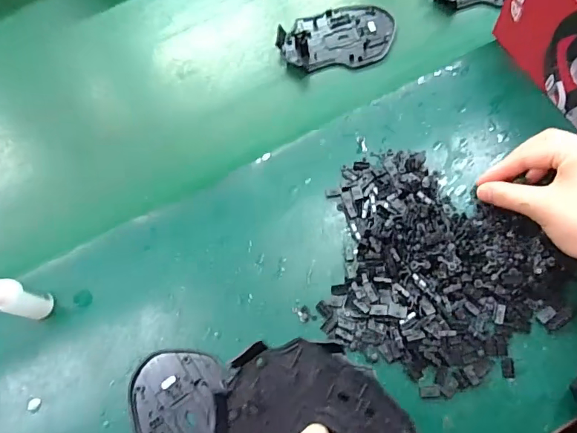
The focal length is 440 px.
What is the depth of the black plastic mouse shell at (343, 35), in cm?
44.0
